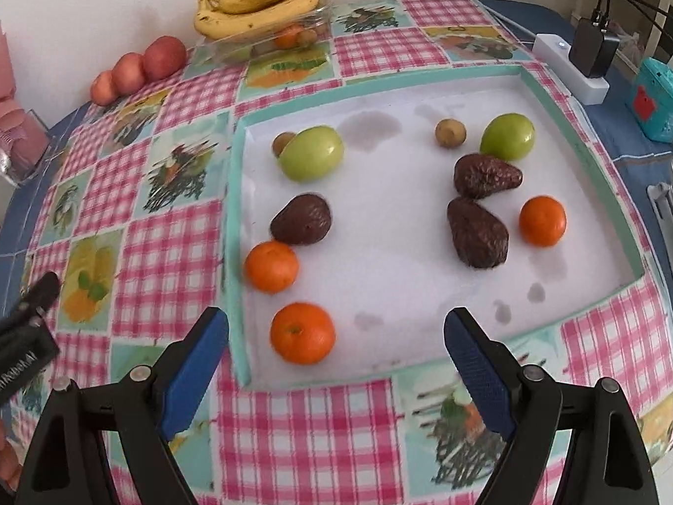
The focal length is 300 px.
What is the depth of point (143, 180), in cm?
29.8
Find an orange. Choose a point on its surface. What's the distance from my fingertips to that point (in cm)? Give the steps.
Where the fingertips would meet: at (336, 312), depth ~ 12.9 cm
Orange: at (301, 332), depth ~ 16.1 cm
Ahead = object depth - fingertip depth = 16.1 - 12.9 = 3.2 cm
Right of the fingertips ~ -1.9 cm
Down from the fingertips ~ 2.1 cm
Total distance = sqrt(ahead**2 + right**2 + down**2) = sqrt(3.2**2 + (-1.9)**2 + 2.1**2) = 4.3 cm
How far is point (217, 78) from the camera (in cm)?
35.7
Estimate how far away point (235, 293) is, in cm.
19.0
